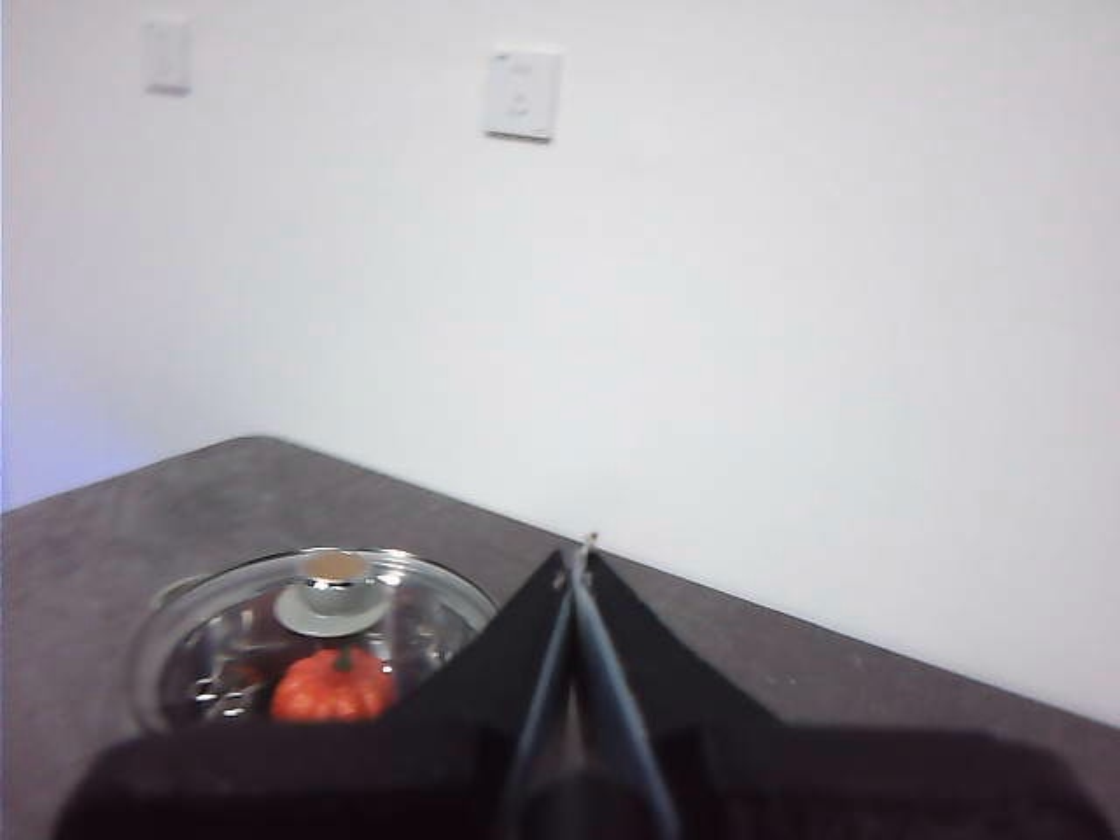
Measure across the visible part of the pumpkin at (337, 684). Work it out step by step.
Actual size ~ 7.7 cm
Edges: (279, 684), (394, 684)
Size in the image = 394 - 279 = 115 px
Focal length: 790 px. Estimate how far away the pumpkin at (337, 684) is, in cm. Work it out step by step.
Distance from the camera = focal length * actual size / size in the image = 790 * 7.7 / 115 = 52.9 cm
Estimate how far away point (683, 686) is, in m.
0.086
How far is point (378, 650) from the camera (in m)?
0.604
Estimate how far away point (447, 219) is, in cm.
94.5
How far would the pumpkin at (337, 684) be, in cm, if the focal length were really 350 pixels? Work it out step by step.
Distance from the camera = focal length * actual size / size in the image = 350 * 7.7 / 115 = 23.4 cm
